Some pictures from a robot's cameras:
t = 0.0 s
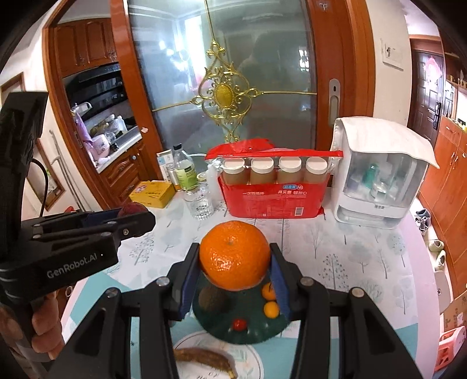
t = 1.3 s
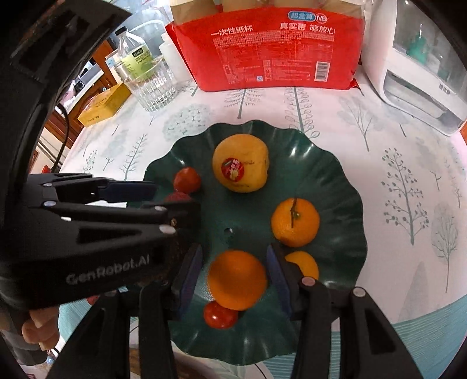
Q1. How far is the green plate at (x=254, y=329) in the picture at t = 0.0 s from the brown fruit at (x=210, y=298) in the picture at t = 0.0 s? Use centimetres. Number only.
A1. 11.6

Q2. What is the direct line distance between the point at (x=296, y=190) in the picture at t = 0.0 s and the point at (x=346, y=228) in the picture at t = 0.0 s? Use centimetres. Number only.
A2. 21.0

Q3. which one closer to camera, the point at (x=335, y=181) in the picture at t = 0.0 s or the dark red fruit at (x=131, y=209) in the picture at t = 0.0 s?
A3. dark red fruit at (x=131, y=209) in the picture at t = 0.0 s

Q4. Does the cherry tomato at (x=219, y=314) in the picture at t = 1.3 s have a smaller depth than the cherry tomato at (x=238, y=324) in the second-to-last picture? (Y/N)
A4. Y.

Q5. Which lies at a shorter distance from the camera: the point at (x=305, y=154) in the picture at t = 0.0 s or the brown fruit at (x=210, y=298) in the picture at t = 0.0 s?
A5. brown fruit at (x=210, y=298) in the picture at t = 0.0 s

